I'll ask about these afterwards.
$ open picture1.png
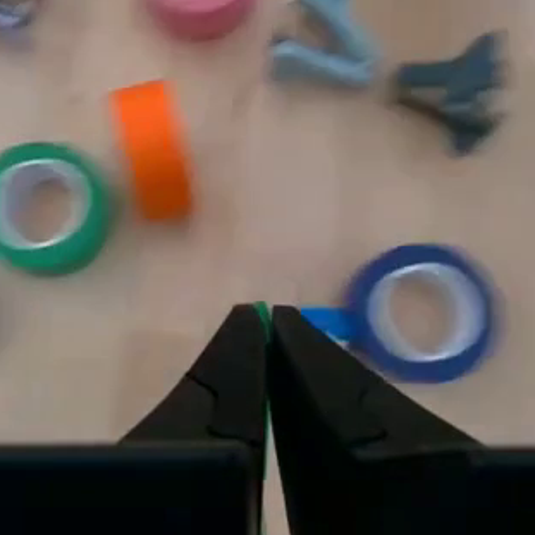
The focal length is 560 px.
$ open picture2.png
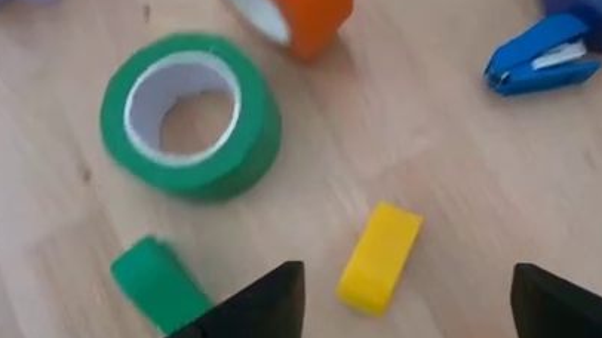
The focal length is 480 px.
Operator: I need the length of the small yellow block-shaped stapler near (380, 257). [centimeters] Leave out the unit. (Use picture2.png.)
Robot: 3.8
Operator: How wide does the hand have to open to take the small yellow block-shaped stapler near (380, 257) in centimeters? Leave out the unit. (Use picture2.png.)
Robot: 1.9
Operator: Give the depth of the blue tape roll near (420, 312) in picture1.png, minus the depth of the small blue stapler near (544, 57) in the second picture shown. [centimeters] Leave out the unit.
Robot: 8.3
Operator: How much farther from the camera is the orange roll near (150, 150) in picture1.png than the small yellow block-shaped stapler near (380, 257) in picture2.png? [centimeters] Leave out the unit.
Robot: 6.2
